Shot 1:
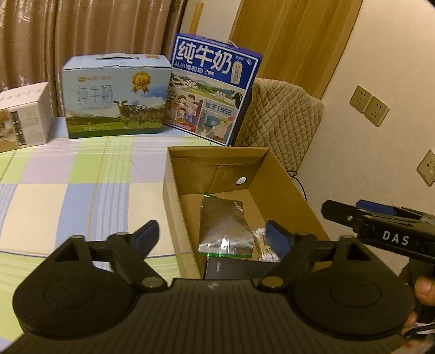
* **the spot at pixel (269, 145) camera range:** 0.776 m
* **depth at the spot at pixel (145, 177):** 0.434 m
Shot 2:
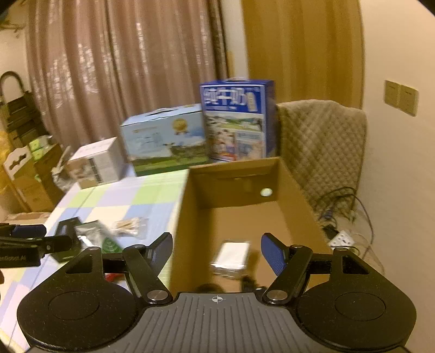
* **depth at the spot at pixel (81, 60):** 1.110 m
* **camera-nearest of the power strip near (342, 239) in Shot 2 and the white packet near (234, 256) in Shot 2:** The white packet
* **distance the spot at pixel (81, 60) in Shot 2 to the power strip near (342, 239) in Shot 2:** 2.018 m
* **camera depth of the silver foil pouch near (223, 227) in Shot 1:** 0.305 m
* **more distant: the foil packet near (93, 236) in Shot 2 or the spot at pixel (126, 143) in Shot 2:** The spot at pixel (126, 143) in Shot 2
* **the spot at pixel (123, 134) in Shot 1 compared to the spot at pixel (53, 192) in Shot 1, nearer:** The spot at pixel (53, 192) in Shot 1
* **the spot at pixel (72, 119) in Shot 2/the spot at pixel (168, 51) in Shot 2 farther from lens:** The spot at pixel (72, 119) in Shot 2
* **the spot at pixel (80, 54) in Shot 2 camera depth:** 1.078 m
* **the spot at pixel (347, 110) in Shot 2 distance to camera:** 0.628 m
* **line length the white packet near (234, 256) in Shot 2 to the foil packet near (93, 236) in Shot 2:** 0.339 m
